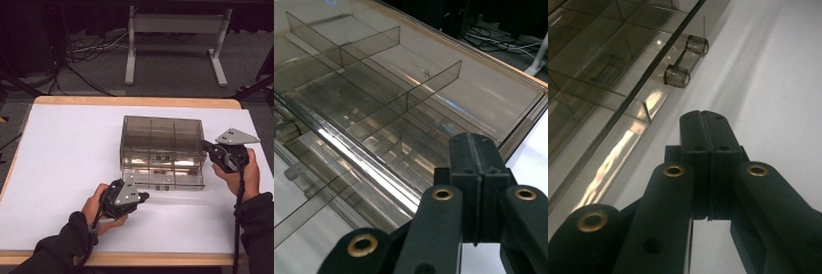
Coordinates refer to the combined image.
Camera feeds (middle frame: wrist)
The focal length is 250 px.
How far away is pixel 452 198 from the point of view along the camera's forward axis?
0.221 feet

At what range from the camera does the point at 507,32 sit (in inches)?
72.94

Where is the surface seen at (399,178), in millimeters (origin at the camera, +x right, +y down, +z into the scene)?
(-4, 18, 106)

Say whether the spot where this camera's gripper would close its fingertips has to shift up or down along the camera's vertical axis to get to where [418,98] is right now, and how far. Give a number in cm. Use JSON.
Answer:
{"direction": "up", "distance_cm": 3.5}

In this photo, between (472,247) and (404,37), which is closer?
(472,247)

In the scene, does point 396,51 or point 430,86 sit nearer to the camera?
point 430,86

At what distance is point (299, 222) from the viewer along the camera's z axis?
0.658ft

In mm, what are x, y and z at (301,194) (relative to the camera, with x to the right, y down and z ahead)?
(-87, 47, 215)

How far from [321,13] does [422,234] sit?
254mm

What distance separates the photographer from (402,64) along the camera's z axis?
241 mm

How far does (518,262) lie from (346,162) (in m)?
0.081

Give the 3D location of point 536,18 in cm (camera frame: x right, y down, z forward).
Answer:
(90.1, -85.8, 167.7)

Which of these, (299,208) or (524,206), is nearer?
(524,206)

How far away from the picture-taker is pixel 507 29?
183.6 centimetres

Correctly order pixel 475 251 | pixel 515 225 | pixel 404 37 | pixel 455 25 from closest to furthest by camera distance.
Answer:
pixel 515 225, pixel 475 251, pixel 404 37, pixel 455 25

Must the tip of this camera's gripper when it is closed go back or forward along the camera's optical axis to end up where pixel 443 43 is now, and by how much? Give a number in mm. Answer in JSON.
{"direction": "forward", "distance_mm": 98}

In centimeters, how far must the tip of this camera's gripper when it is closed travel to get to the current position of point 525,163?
16.5

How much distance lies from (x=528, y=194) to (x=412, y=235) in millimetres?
35

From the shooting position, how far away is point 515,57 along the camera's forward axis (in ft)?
5.519

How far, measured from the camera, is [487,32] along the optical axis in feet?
6.086

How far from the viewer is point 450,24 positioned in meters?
1.596

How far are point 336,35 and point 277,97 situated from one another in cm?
15.3

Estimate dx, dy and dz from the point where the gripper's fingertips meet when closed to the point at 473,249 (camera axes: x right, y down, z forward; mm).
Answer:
(23, 81, 78)

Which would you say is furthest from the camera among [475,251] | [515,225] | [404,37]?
[404,37]

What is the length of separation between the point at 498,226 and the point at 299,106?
11.1 centimetres

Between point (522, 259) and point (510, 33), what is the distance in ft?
6.908

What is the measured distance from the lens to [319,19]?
25.0 cm
